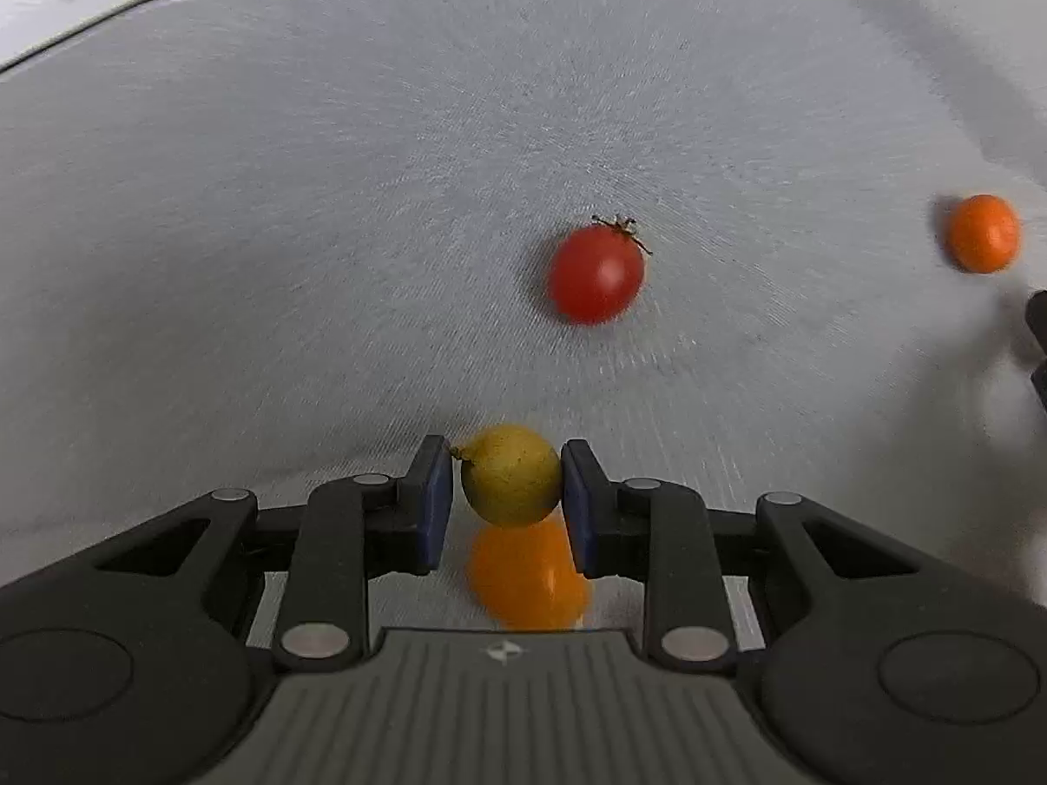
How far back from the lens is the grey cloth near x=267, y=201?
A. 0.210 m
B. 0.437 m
A.
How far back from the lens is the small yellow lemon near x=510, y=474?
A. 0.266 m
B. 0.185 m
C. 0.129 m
C.
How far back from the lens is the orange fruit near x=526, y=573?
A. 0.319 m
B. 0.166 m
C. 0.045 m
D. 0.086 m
B.
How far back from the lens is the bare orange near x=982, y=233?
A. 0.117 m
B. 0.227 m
B.
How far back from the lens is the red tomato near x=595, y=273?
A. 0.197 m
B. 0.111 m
A.
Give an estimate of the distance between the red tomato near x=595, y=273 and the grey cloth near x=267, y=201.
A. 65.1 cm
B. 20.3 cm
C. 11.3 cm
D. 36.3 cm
C.
